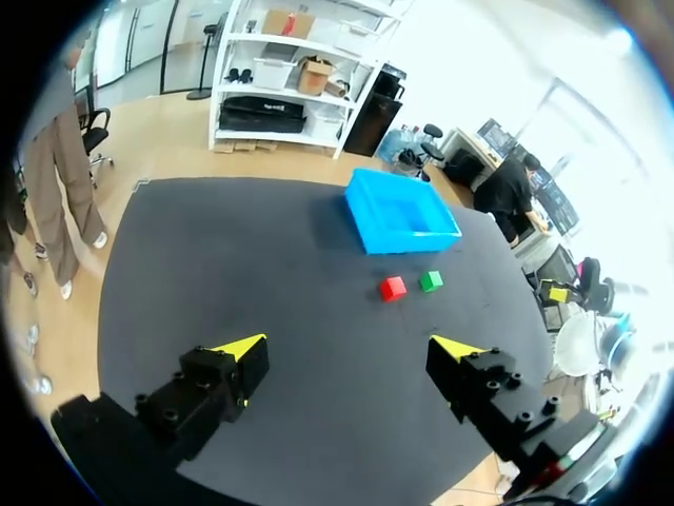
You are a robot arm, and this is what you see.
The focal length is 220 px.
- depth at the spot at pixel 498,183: 159.5 centimeters.
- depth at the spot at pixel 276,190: 40.5 centimeters.
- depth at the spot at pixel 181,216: 28.6 centimeters.
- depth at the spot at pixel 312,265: 34.6 centimeters.
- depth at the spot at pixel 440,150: 244.1 centimeters.
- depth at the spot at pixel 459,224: 61.7 centimeters.
